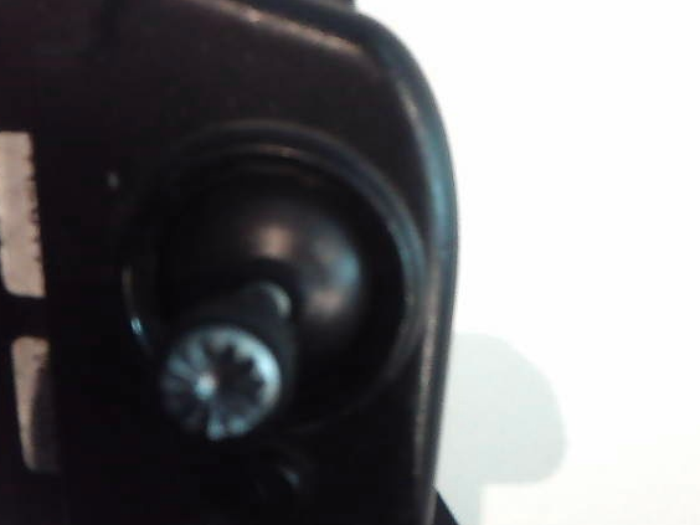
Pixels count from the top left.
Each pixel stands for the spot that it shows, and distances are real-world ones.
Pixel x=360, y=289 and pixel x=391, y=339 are 0.3 in apart.
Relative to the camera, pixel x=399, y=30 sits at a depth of 3.4 in.
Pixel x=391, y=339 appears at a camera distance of 2.5 in.
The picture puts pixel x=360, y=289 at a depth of 2.4 in.
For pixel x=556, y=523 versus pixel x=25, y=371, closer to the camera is pixel x=25, y=371.
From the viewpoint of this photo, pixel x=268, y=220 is 2.4 in away.
